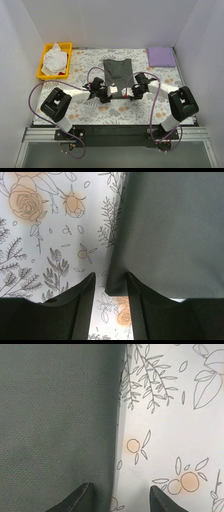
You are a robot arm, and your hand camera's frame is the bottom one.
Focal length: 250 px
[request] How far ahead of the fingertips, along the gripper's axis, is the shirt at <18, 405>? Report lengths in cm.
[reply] 3.9 cm
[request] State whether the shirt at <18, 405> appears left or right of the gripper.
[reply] left
